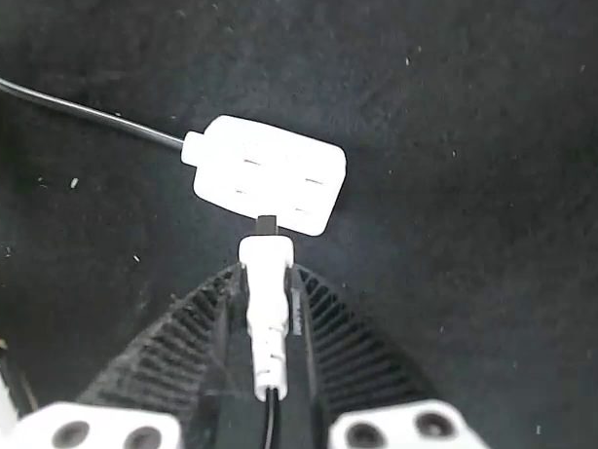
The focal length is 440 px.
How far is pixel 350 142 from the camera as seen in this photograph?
0.163m

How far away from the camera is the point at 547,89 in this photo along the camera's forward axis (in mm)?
154

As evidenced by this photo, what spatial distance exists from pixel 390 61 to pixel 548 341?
0.455 feet

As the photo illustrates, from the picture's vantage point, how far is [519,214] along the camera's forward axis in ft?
0.566

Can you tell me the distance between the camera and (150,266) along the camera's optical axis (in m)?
0.188

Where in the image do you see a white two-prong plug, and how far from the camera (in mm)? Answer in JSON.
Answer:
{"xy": [266, 257], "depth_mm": 132}

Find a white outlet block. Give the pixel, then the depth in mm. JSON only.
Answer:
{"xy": [269, 181], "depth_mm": 151}

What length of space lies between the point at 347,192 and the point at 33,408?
0.195 metres

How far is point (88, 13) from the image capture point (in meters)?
0.148

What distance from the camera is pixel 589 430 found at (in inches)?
8.54

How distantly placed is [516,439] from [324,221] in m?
0.158

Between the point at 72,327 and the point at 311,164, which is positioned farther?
the point at 72,327

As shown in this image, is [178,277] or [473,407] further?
[473,407]

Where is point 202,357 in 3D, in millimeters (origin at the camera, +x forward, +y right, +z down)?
(93, -20, 28)

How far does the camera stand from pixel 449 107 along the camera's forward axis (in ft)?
0.515

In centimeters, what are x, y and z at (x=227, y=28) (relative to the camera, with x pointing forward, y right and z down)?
(14.9, -2.4, -6.6)

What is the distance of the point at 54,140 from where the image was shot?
16.7 centimetres

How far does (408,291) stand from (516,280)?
0.043 metres

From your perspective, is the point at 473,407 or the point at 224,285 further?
the point at 473,407
